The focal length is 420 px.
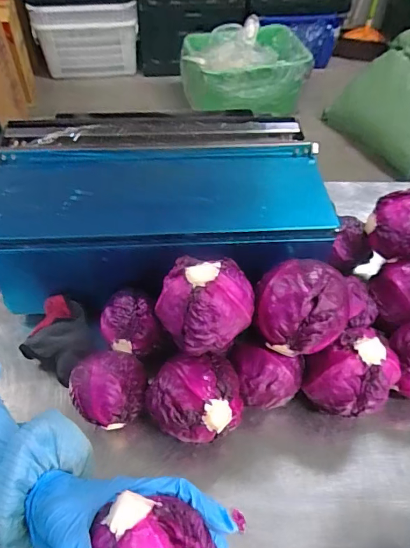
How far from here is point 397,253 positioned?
0.683m

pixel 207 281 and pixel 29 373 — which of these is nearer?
pixel 207 281

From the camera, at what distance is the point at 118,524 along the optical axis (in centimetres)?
22.8

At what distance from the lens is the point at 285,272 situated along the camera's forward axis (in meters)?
0.515

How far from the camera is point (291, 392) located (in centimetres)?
54.8

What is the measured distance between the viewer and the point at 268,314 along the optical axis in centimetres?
50.6

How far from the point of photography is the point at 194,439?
500 mm

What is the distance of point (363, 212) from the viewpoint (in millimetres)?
892

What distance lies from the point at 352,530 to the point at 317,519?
4.5cm

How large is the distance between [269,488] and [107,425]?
0.233m

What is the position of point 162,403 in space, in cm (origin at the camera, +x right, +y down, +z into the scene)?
(-5.3, 16.1, 48.9)

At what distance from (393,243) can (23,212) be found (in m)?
0.551

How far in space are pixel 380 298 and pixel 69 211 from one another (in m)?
0.490

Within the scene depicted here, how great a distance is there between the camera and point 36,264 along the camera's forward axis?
606 millimetres

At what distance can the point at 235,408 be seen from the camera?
50.0 cm

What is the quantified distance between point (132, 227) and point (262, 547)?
0.457 metres

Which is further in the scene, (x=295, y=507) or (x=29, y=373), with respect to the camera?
(x=29, y=373)

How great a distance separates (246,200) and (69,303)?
0.311 metres

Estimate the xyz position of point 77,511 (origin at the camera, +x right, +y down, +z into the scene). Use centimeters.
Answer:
(-8.9, 16.3, 25.9)

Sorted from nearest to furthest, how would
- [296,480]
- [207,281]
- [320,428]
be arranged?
1. [207,281]
2. [296,480]
3. [320,428]

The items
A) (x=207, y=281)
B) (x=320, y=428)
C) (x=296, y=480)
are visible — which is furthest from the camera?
(x=320, y=428)

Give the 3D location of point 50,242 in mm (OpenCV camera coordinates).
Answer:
(-213, -37, 583)
